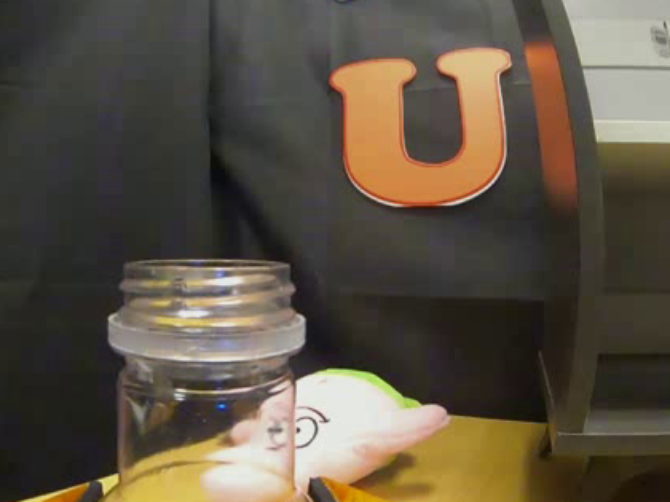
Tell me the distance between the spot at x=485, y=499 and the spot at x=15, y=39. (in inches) 39.9 inches
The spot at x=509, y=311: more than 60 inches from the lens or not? no
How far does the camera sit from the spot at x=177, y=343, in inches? 3.7 inches
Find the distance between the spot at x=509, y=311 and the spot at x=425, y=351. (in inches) 6.0 inches
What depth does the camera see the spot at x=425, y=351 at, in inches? 31.0 inches
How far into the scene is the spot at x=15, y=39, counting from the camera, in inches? 26.6 inches
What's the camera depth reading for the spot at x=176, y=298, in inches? 3.9 inches
